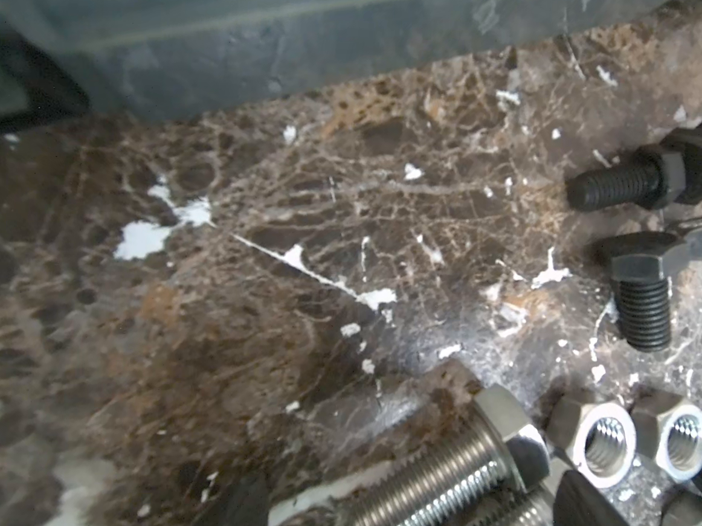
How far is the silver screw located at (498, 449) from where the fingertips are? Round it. 1 inch
